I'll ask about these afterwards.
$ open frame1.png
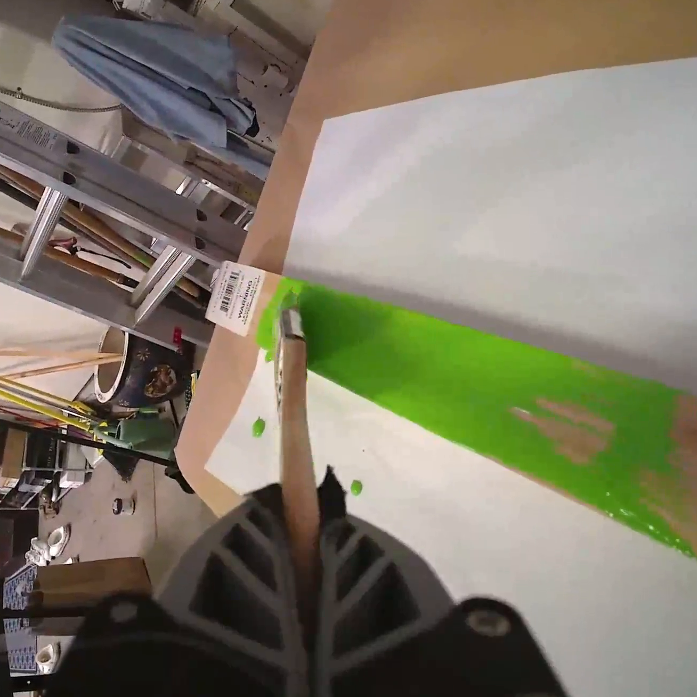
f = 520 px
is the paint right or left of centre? right
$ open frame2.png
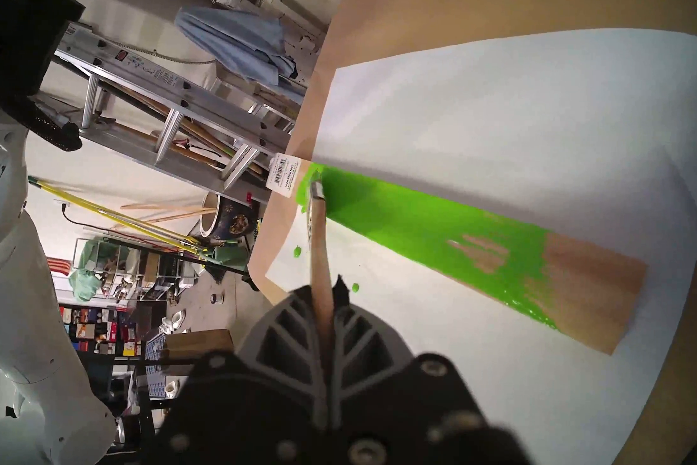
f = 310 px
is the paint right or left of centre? right
